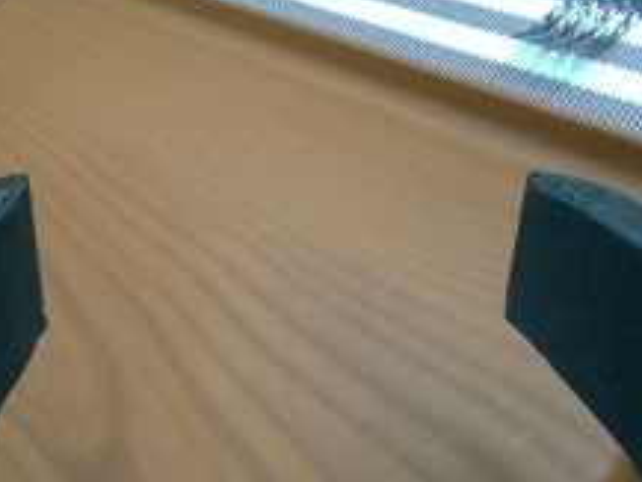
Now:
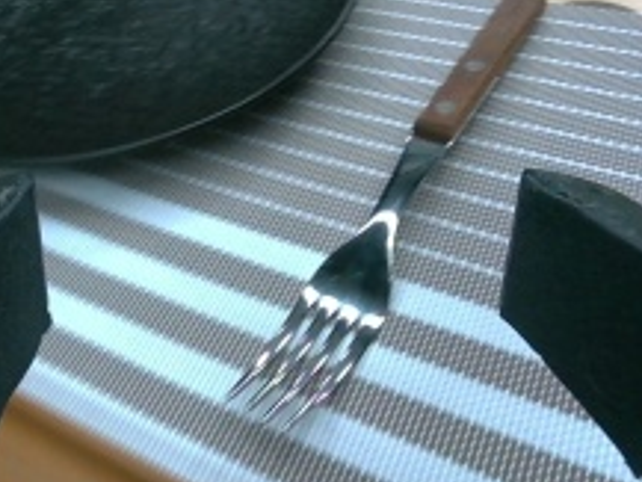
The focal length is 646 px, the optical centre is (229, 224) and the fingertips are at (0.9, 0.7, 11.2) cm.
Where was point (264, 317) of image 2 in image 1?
[536, 5]
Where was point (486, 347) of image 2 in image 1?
out of view
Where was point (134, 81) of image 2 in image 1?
out of view
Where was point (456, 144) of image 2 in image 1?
out of view
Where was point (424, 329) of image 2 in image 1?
out of view
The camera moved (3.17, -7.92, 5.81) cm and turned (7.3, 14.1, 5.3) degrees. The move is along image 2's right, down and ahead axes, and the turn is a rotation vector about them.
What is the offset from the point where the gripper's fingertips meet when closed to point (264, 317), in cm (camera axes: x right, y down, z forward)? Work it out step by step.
In image 1: (536, 5)
Lens distortion: small
Without the rotation = (536, 5) rotated by (-7.3, -14.1, -5.3) degrees = (336, 89)
Parallax in y = 89 - 317 = -228 px
Pixels from centre = 89 - 224 = -135 px
Depth = (focal length * move down - pixels from centre * move ahead) / parallax = (646 * (-7.92) - (-135) * 5.81) / (-228) = (-5116.32 - (-784.35)) / (-228) = -4331.97 / (-228) = 19.0 cm
Right of the camera = (x - centre x) * depth / focal length = (264 - 229) * 19.0 / 646 = 1.0 cm
Down from the camera = (y - centre y) * depth / focal length = (317 - 224) * 19.0 / 646 = 2.7 cm
Offset = (right, down, depth) - fingertips = (1.0, 2.7, 19.0) - (0.9, 0.7, 11.2) = (0.1, 2.0, 7.8) cm
Between the fingers? no
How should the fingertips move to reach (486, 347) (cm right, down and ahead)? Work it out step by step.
In image 1: out of view, so can't triangulate
Depth ~ 17.0 cm
Right of the camera = (x - centre x) * depth / focal length = (486 - 229) * 17.0 / 646 = 6.8 cm
Down from the camera = (y - centre y) * depth / focal length = (347 - 224) * 17.0 / 646 = 3.2 cm
Offset = (right, down, depth) - fingertips = (6.8, 3.2, 17.0) - (0.9, 0.7, 11.2) = (5.9, 2.5, 5.8) cm
Between the fingers? no
